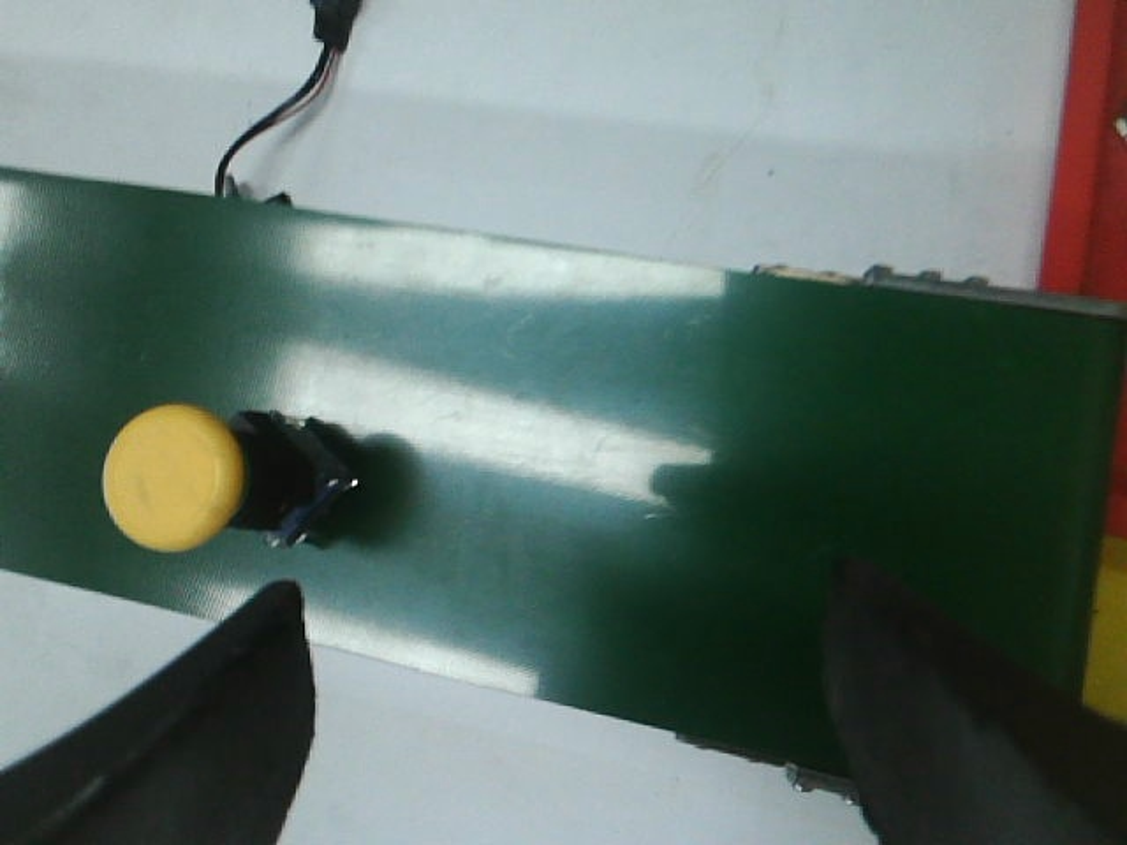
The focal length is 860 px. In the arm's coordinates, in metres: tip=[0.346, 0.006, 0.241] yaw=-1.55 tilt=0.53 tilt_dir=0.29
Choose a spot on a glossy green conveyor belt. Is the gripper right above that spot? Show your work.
Glossy green conveyor belt: pixel (624, 458)
Spot straight below the gripper: (655, 579)
Offset right in the image: about -0.008 m
Offset up in the image: about 0.038 m
Image right, in the arm's axes = (cos(yaw), sin(yaw)) = (cos(-1.55), sin(-1.55)) = (0.021, -1.000)
Image up, in the arm's axes = (-sin(yaw), cos(yaw)) = (1.000, 0.021)
Move = offset right * image right + offset up * image up = -0.008 * (0.021, -1.000) + 0.038 * (1.000, 0.021) = (0.038, 0.009) m
Goal = tip + move = (0.346, 0.006) + (0.038, 0.009) = (0.384, 0.015) m
Distance to move = sqrt(0.038^2 + 0.009^2) = 0.039 m
Lined up (within 0.02 m)? 0.039 >= 0.02, so no
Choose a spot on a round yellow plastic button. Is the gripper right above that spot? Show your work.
Round yellow plastic button: pixel (173, 474)
Spot straight below the gripper: (655, 579)
Offset right in the image: about -0.109 m
Offset up in the image: about 0.031 m
Image right, in the arm's axes = (cos(yaw), sin(yaw)) = (cos(-1.55), sin(-1.55)) = (0.021, -1.000)
Image up, in the arm's axes = (-sin(yaw), cos(yaw)) = (1.000, 0.021)
Move = offset right * image right + offset up * image up = -0.109 * (0.021, -1.000) + 0.031 * (1.000, 0.021) = (0.029, 0.110) m
Goal = tip + move = (0.346, 0.006) + (0.029, 0.110) = (0.375, 0.116) m
Distance to move = sqrt(0.029^2 + 0.110^2) = 0.114 m
Lined up (within 0.02 m)? 0.114 >= 0.02, so no
